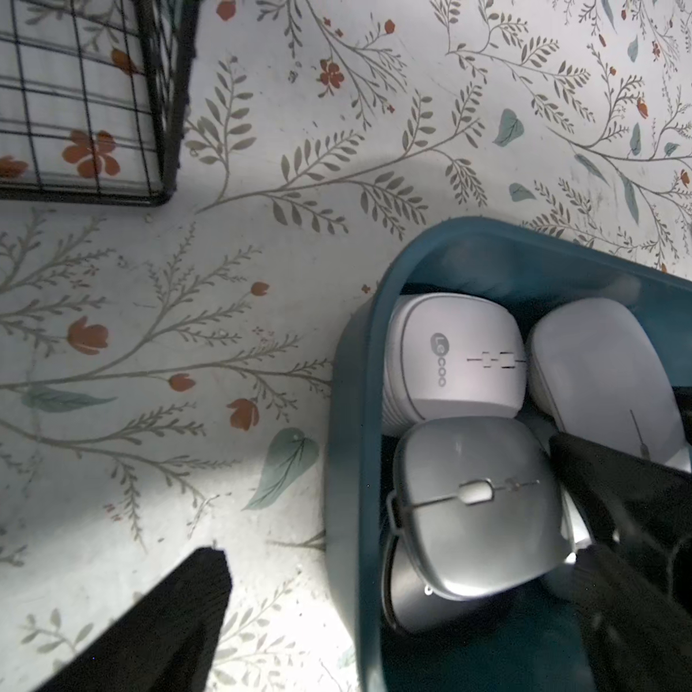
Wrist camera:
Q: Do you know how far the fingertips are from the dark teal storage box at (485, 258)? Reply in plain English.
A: Right now, the dark teal storage box at (485, 258) is 10.7 centimetres from the gripper tips.
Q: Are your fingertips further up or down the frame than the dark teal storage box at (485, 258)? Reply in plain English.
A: In the frame, the fingertips appear further down.
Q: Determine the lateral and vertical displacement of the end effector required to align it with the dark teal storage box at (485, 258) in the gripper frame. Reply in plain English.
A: The sideways and vertical offset from the gripper's axis to the dark teal storage box at (485, 258) is 3.7 centimetres right and 4.8 centimetres up.
